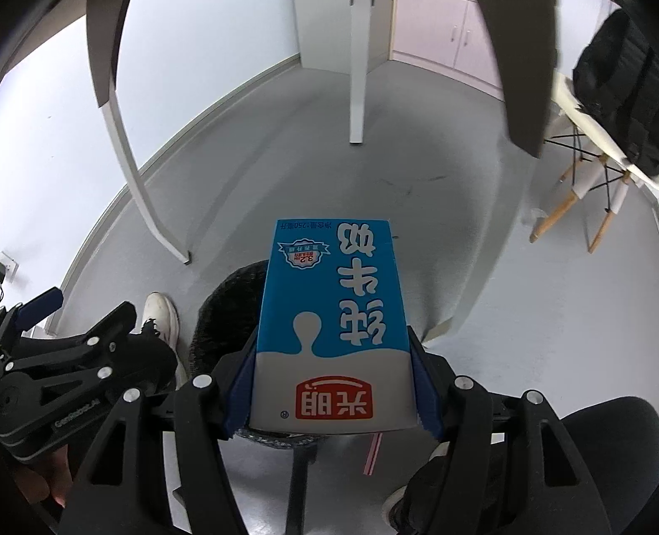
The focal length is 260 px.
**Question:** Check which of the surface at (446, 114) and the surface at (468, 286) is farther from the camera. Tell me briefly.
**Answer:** The surface at (446, 114) is the more distant one.

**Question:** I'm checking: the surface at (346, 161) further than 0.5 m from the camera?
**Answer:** yes

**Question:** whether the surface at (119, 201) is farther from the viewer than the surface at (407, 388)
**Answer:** yes

